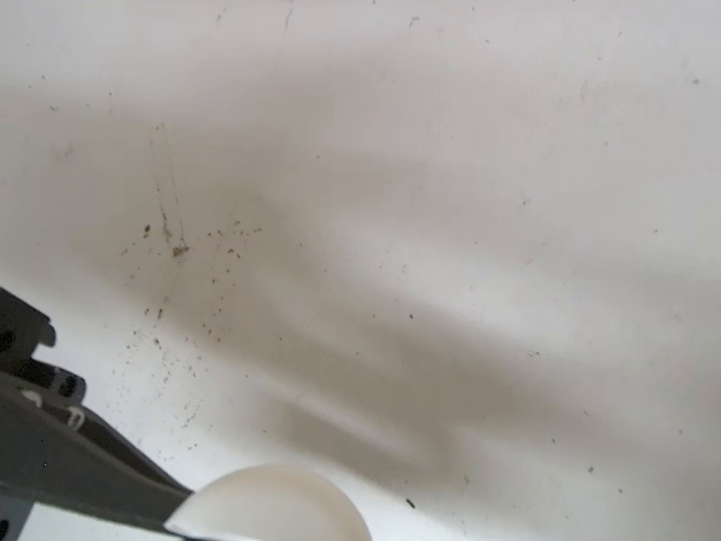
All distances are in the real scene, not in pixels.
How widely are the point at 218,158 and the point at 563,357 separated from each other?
0.212 meters

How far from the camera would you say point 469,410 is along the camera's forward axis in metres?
0.192

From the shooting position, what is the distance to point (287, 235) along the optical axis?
0.884 feet

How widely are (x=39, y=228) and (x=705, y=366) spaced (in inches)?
15.38

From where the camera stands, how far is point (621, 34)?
0.203 m

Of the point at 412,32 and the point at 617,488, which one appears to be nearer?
the point at 617,488

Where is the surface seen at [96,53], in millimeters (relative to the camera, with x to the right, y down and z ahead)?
(-168, -131, 417)

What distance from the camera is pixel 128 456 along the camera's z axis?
16.6cm

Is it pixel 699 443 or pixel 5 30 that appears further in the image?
pixel 5 30

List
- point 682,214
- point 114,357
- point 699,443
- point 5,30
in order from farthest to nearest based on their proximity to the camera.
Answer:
point 5,30 > point 114,357 > point 682,214 > point 699,443

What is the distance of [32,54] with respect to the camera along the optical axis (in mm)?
466

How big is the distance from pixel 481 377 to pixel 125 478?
116 millimetres

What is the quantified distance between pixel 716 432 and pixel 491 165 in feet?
0.405

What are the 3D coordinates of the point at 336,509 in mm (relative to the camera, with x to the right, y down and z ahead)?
(-5, 51, 121)

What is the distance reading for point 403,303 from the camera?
0.728 ft

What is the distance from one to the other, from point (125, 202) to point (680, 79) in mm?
296

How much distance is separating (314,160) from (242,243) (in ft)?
0.172

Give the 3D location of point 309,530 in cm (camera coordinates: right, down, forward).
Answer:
(-1.0, 5.3, 11.7)

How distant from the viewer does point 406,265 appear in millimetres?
227

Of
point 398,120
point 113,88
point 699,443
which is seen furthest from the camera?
point 113,88

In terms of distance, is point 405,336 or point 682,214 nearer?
point 682,214

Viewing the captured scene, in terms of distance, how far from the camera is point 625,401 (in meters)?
0.162

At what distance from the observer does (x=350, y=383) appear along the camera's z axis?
0.225 meters
